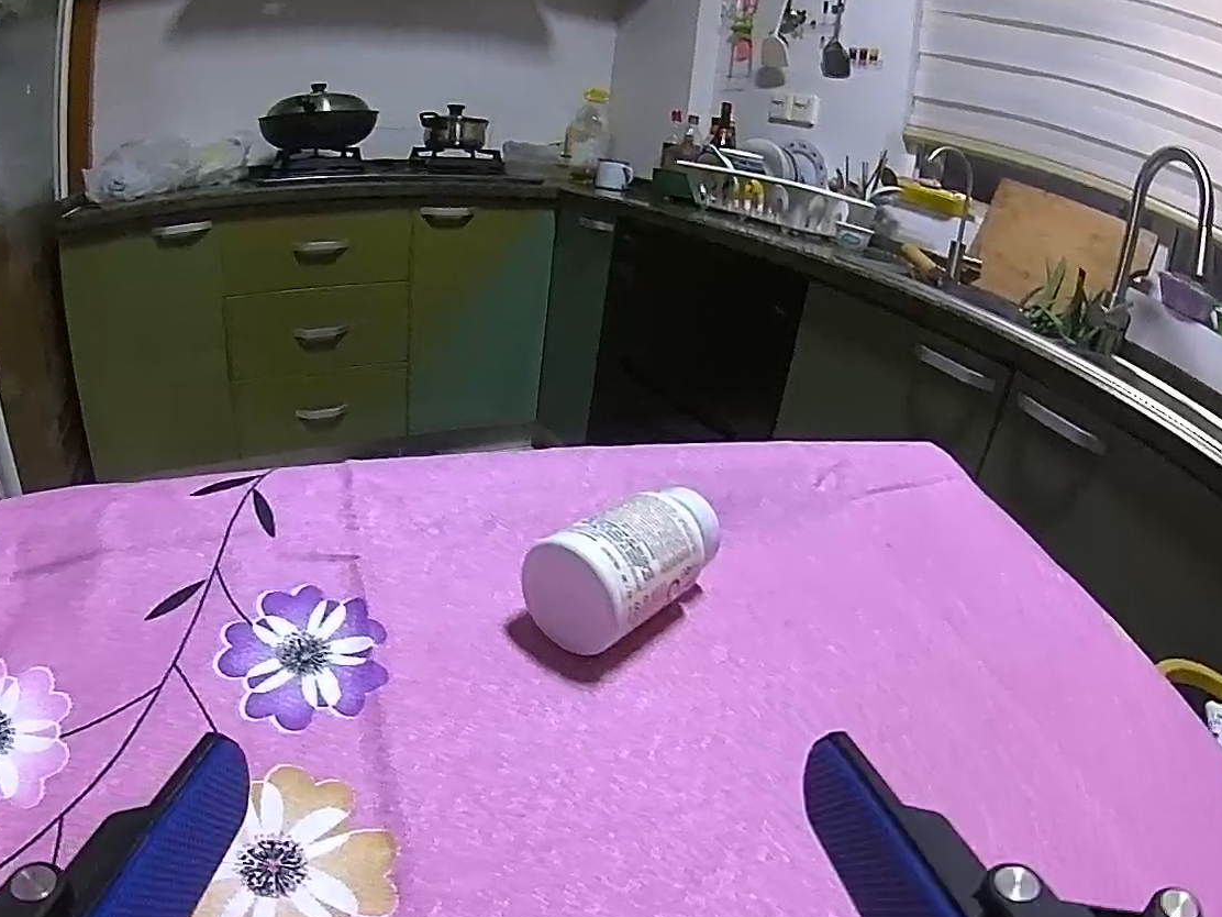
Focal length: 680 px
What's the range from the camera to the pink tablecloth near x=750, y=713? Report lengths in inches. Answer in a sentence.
Along the camera's viewing axis, the pink tablecloth near x=750, y=713 is 9.5 in out.
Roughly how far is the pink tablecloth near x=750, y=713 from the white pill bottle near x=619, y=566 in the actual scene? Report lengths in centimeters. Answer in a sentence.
The segment joining the pink tablecloth near x=750, y=713 and the white pill bottle near x=619, y=566 has a length of 7.5 cm.
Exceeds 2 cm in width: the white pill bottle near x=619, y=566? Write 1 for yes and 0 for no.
1
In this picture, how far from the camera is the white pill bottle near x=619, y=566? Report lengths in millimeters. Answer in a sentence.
In camera coordinates, the white pill bottle near x=619, y=566 has a depth of 243 mm.
